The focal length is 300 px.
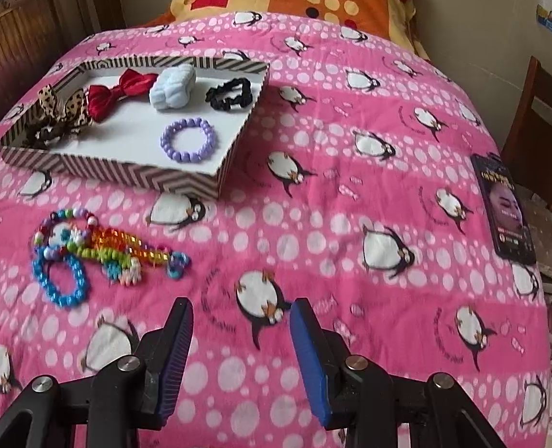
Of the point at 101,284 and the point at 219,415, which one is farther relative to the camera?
the point at 101,284

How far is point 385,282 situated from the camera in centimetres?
23.3

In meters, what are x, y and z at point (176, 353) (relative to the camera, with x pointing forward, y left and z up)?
(0.084, 0.031, -0.041)

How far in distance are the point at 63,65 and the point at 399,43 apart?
2.207ft

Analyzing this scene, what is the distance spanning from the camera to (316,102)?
1.221ft

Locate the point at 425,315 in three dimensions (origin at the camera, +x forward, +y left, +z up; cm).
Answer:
(21.8, -12.8, -7.4)

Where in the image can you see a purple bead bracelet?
[188, 140]

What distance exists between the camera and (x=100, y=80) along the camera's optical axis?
39.2 centimetres

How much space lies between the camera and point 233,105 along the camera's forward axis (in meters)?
0.34

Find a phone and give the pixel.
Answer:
[504,210]

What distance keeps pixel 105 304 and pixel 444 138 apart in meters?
0.43

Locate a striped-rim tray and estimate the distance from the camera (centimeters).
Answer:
[118, 172], 24.9 centimeters

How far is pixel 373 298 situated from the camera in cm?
22.4

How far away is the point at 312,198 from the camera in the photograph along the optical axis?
277 mm

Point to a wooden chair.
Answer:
[547,131]

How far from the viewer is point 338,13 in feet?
1.56

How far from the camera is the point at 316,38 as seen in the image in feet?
1.45

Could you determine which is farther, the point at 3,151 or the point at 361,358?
the point at 3,151

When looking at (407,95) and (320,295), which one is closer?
(320,295)

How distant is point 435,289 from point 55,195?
390 millimetres

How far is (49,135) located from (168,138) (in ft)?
0.55
